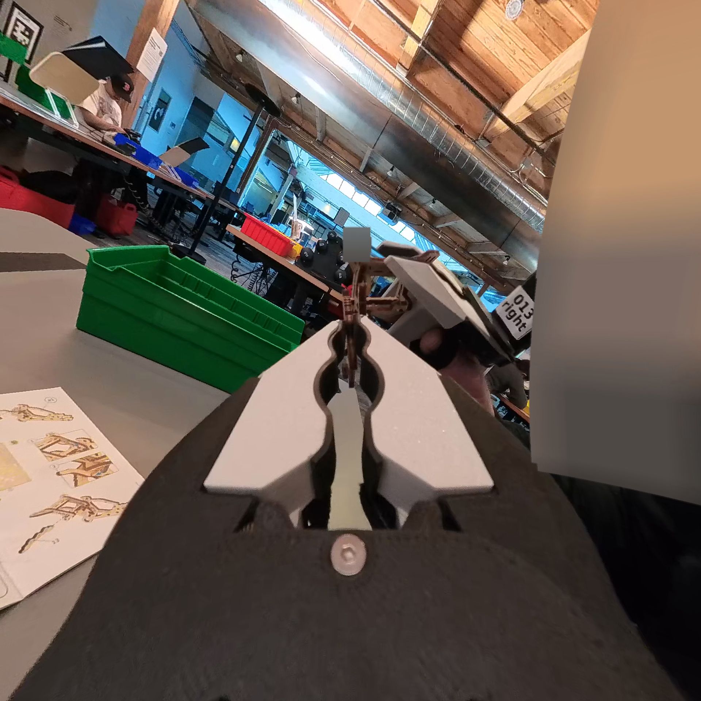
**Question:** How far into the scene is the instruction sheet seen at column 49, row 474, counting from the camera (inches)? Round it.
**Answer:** 8in

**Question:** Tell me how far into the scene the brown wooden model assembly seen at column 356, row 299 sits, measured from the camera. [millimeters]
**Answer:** 158mm

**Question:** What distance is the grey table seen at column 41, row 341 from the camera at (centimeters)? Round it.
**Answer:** 32cm

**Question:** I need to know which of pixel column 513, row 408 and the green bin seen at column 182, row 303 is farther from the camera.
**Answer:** pixel column 513, row 408

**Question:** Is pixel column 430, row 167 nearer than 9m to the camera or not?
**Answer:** yes

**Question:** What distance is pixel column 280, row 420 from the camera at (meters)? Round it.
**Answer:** 0.08m

